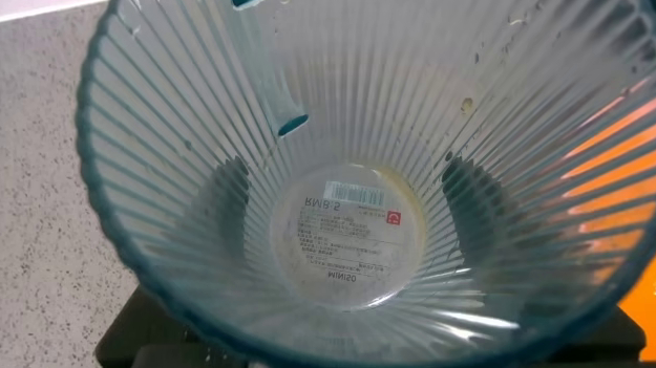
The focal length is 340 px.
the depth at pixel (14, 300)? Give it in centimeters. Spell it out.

twenty-eight centimetres

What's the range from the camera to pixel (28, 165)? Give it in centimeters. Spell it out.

thirty-one centimetres

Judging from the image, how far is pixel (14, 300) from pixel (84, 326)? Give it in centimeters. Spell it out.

seven centimetres

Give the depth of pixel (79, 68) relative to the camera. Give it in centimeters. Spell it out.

thirty-three centimetres

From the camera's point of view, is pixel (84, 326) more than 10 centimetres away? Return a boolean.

true

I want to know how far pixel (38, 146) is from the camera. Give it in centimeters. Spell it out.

thirty-two centimetres

